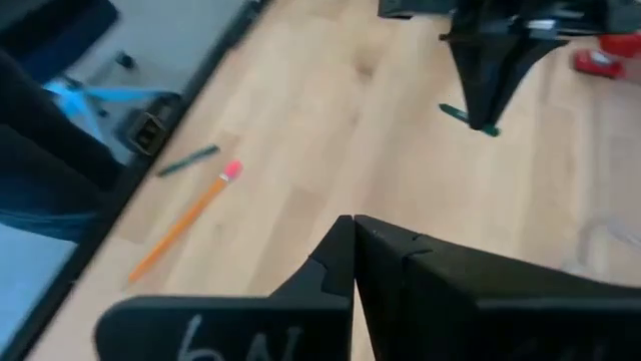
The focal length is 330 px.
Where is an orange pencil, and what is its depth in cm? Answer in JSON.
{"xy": [234, 166], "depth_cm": 43.5}
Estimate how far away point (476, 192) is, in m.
0.41
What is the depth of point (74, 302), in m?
0.37
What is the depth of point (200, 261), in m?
0.38
